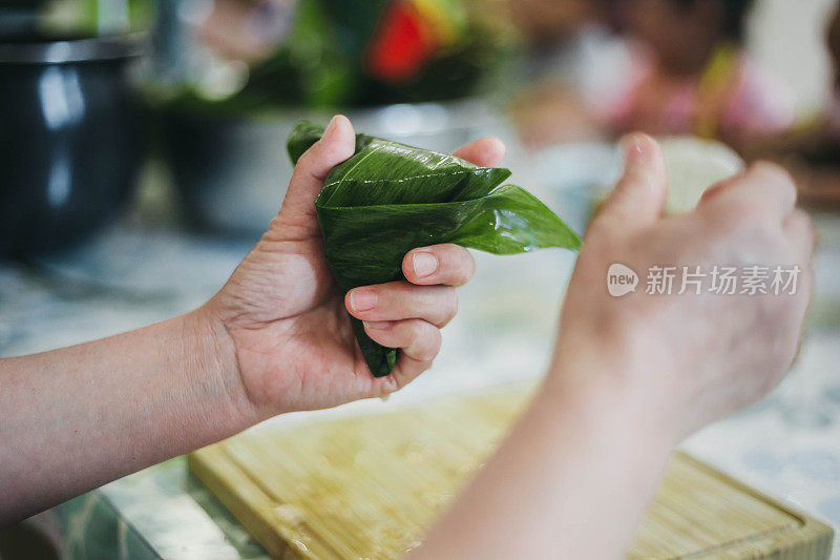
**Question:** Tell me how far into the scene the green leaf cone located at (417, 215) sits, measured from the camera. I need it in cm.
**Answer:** 54.2 centimetres.

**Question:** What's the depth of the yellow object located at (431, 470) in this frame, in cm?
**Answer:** 63.2 centimetres.

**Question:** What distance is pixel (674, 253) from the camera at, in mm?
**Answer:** 486 millimetres.

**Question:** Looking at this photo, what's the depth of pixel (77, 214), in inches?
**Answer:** 35.5 inches.

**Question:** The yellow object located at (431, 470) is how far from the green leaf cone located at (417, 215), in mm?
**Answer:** 160 millimetres.

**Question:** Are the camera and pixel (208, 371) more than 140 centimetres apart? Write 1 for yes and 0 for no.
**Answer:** 0

